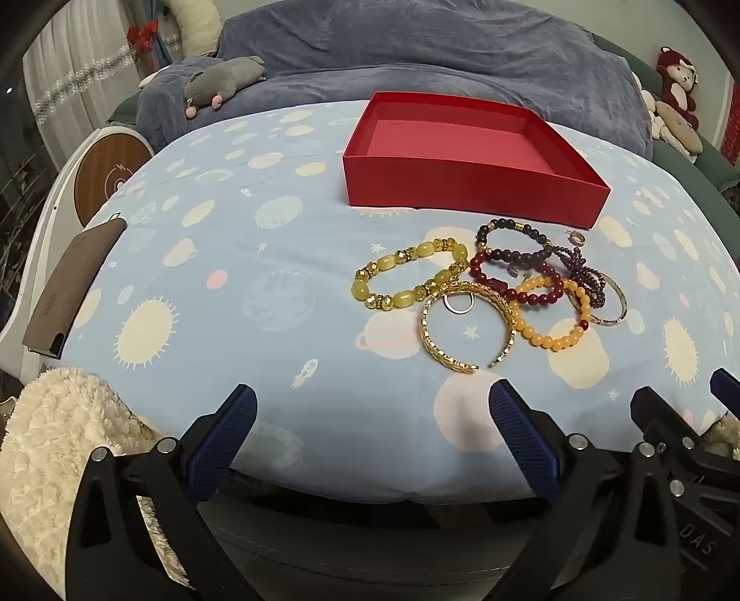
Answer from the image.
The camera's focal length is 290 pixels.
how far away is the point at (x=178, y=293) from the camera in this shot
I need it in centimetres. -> ~19.4 cm.
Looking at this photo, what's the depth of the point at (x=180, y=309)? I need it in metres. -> ~0.184 m.
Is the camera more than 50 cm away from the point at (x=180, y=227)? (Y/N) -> N.
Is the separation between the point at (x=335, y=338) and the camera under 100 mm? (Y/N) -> N.
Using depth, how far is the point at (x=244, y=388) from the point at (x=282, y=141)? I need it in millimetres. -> ~372 mm.
